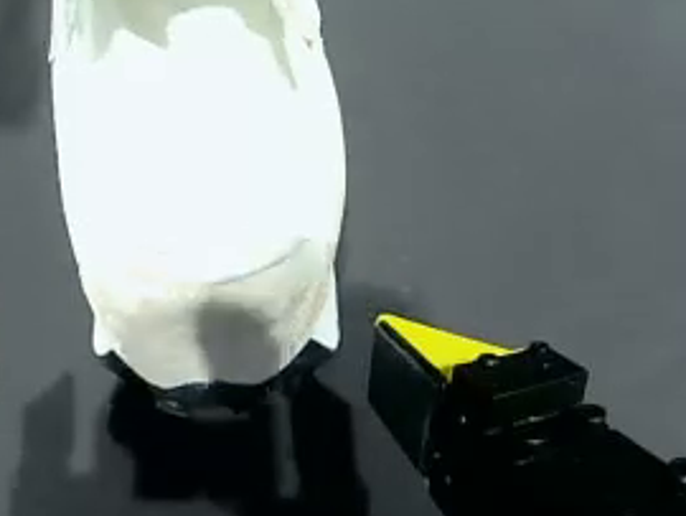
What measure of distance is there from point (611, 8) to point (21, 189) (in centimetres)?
35.7

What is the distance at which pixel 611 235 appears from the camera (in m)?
0.25

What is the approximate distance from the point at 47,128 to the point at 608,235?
278mm

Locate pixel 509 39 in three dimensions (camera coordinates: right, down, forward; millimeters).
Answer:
(97, -111, 270)

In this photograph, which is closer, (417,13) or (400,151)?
(400,151)

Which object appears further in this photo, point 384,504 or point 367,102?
point 367,102

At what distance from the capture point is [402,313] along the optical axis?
0.22 m

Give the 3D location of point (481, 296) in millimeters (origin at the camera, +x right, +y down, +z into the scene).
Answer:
(61, 18, 229)

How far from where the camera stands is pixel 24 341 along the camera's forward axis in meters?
0.19

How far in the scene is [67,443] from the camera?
186mm

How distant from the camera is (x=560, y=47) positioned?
0.904 ft

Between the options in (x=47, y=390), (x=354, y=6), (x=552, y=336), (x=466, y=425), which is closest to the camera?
(x=466, y=425)

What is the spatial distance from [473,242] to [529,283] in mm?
33

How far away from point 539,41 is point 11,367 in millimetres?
308

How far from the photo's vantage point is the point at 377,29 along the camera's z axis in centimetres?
25.9

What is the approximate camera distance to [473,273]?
232 mm

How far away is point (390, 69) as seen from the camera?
25.3 cm

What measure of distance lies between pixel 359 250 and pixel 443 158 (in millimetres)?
59

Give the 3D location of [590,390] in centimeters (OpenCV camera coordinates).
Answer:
(11.7, 6.5, 22.7)

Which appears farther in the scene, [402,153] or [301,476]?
[402,153]

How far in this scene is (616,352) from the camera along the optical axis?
23.3 centimetres

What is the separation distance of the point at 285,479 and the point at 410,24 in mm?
222

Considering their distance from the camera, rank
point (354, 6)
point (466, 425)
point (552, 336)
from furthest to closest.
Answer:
point (354, 6) > point (552, 336) > point (466, 425)
